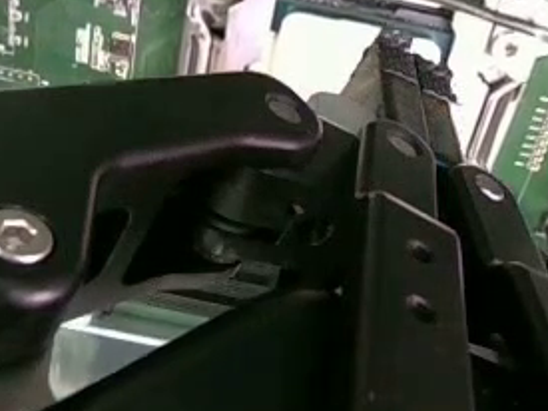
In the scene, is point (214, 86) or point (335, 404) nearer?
point (335, 404)

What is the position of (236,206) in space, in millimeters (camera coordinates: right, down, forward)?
(-5, 0, 107)

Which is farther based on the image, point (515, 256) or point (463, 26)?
point (463, 26)

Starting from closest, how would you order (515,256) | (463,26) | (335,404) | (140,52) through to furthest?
(335,404)
(515,256)
(463,26)
(140,52)

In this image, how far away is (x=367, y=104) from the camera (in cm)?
13.9

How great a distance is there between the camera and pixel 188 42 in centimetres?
19.1

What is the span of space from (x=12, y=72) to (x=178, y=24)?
47 mm

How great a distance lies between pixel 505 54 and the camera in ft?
0.597

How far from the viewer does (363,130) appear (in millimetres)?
118

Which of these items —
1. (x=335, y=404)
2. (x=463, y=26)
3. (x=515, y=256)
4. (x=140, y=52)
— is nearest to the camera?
(x=335, y=404)

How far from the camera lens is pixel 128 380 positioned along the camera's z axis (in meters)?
0.071

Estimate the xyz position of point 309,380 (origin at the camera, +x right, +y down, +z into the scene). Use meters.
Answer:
(0.004, 0.017, 0.078)

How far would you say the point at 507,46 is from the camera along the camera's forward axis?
0.181 metres

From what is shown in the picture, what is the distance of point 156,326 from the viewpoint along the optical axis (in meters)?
0.248

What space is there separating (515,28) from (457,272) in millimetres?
108

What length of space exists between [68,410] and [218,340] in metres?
0.017

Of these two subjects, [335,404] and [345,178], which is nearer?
[335,404]

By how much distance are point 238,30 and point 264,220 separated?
8.8cm

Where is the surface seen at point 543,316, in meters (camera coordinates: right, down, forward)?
(0.031, 0.013, 0.090)

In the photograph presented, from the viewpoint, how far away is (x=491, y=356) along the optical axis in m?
0.093

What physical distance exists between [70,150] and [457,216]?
0.056 m

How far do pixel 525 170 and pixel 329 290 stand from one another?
0.130 metres

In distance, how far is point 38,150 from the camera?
0.084 meters
